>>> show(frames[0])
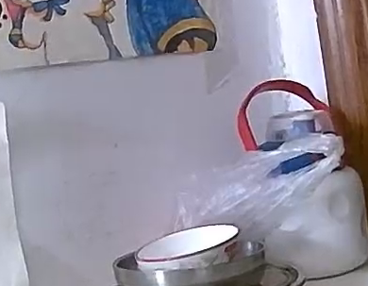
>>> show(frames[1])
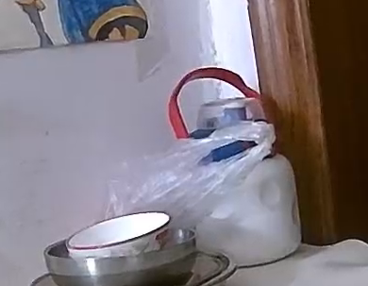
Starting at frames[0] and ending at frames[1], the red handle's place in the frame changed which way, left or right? left
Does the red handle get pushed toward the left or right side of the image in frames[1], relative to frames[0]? left
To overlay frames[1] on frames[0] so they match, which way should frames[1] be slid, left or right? right
